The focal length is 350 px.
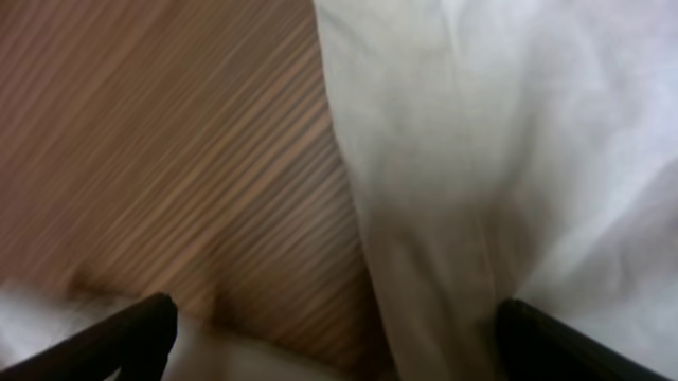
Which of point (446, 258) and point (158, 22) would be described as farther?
point (158, 22)

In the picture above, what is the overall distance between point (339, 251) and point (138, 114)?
9.8 cm

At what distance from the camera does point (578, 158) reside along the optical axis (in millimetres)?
93

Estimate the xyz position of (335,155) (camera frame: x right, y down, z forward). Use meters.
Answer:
(-0.002, -0.012, 0.113)

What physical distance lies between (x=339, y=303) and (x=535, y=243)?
6.1cm

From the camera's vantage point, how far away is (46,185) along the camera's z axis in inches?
5.86

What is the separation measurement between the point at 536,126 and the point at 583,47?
0.081 ft

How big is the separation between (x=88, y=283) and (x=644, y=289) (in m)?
0.19

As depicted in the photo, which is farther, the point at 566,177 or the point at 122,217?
the point at 122,217

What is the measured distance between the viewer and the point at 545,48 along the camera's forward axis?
97mm

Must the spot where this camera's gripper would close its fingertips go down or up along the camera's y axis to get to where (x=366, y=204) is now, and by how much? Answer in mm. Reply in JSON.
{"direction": "up", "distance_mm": 30}

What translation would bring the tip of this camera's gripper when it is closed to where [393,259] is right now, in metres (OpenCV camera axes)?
(0.017, -0.013, 0.010)

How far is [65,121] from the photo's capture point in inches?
5.78

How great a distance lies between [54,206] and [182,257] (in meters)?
0.07

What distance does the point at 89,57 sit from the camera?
0.14 metres

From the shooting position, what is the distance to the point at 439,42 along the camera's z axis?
0.343ft

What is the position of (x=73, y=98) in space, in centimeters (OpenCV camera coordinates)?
(-11.4, -4.0, 14.6)

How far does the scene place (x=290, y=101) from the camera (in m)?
0.12

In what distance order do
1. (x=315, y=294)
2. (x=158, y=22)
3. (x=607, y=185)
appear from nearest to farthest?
(x=607, y=185)
(x=315, y=294)
(x=158, y=22)

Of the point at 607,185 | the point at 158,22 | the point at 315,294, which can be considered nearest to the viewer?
the point at 607,185

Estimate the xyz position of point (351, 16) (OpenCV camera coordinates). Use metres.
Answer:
(0.004, -0.058, 0.113)

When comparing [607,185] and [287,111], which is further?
[287,111]

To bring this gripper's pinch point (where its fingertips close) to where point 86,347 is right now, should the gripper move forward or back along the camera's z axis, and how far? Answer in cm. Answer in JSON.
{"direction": "back", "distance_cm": 3.2}

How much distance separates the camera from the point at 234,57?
0.12 meters

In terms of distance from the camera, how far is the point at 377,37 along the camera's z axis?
0.11 meters

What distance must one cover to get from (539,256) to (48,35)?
0.695 ft

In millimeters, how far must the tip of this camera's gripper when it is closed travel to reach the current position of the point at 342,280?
17
